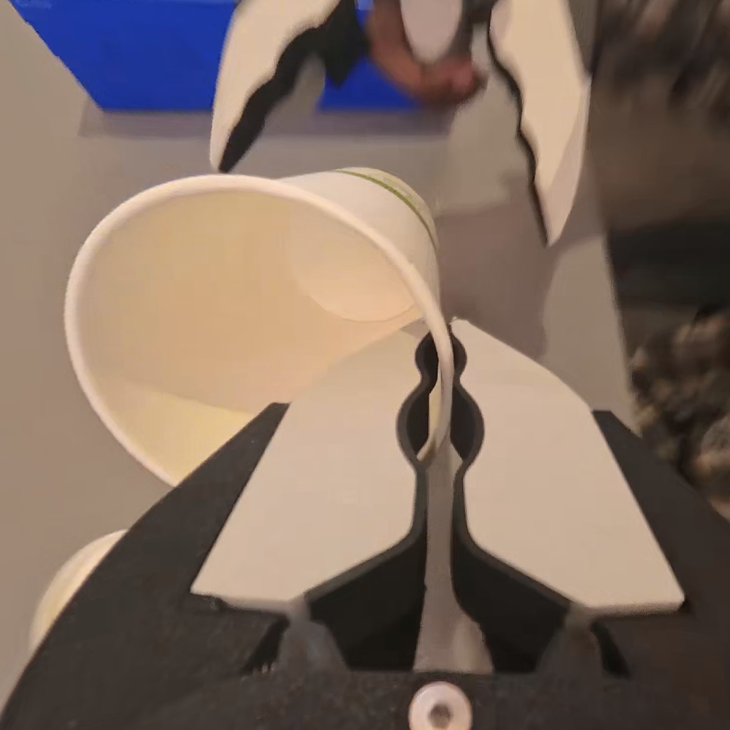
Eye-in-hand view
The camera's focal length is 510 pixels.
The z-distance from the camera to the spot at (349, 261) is 162 mm.
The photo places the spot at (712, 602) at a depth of 57 mm.
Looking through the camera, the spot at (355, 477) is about 81 mm away.
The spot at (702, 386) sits 409 mm from the camera.
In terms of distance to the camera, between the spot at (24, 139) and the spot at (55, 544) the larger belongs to the spot at (24, 139).
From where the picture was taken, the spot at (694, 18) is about 245 mm away.
